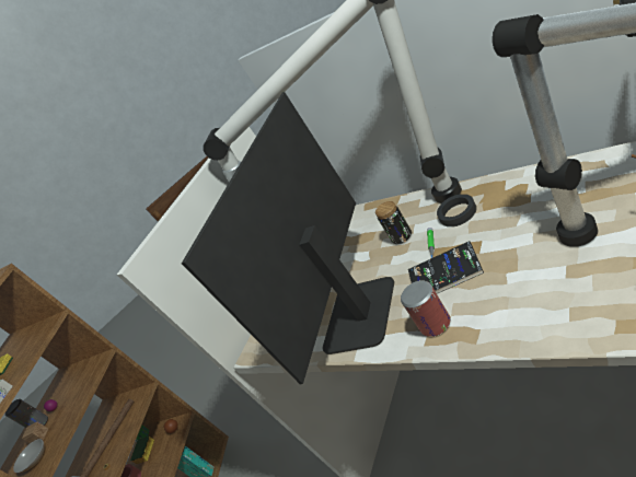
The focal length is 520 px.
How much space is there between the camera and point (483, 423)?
1.763 metres

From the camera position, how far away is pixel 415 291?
1087 mm

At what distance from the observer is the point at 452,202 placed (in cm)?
141.1

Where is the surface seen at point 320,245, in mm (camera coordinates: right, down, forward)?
(7, 16, 1162)

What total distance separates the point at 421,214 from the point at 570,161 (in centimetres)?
53.6

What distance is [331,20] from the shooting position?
120.5 cm

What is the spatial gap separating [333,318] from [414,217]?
38.9 centimetres

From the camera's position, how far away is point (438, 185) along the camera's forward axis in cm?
143.3

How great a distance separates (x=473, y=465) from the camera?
1.674m

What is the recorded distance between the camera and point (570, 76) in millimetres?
1314

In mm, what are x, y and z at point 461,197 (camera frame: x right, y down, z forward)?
(389, -111, 1390)

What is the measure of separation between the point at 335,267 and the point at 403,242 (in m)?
0.297

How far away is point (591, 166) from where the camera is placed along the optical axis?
1.237m

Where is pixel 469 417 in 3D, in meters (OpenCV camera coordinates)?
(0.543, 0.642, 1.811)

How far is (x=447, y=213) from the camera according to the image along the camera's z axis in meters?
1.411
